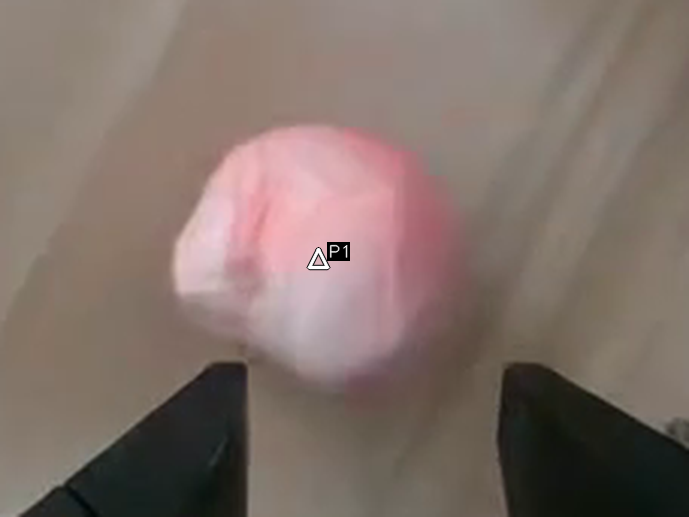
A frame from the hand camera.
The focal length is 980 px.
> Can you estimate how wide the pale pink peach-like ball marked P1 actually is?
0.035 meters
